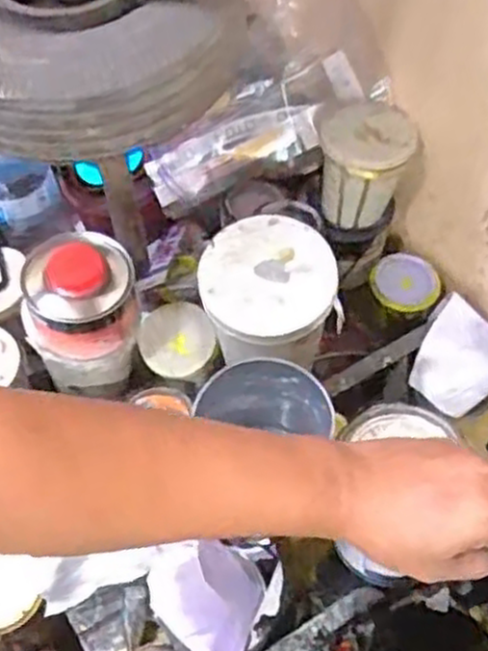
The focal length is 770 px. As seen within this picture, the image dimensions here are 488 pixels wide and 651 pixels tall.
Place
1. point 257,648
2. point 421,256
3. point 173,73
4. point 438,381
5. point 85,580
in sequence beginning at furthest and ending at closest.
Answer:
1. point 421,256
2. point 438,381
3. point 85,580
4. point 257,648
5. point 173,73

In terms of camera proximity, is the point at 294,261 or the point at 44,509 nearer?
the point at 44,509

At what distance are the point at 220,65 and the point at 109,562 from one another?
0.440 metres

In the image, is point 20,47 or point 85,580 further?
point 85,580

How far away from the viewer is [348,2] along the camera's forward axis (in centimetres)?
80.3

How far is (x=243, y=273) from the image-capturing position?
64.6 centimetres

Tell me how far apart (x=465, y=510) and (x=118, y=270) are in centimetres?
44.9

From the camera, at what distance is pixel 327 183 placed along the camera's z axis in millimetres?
789

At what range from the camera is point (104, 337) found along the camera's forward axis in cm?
73.9

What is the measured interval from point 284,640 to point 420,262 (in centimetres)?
43.4

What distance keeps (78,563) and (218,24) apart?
1.540ft

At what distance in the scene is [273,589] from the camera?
0.655 m

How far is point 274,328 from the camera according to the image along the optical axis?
624mm

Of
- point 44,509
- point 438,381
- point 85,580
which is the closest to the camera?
point 44,509

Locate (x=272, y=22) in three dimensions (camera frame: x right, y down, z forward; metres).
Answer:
(0.027, -0.283, 0.771)

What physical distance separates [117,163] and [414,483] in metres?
0.461

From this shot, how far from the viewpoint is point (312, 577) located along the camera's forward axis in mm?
747

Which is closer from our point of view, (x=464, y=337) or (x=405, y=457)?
(x=405, y=457)

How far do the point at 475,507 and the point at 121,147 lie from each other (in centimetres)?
34.4

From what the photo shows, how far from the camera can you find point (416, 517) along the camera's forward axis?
43.3 centimetres

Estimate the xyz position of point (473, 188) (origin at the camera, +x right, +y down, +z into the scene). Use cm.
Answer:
(21.5, -12.6, 75.0)

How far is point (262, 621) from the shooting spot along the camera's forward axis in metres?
0.647

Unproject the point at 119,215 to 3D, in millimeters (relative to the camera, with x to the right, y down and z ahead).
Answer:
(-126, -110, 799)
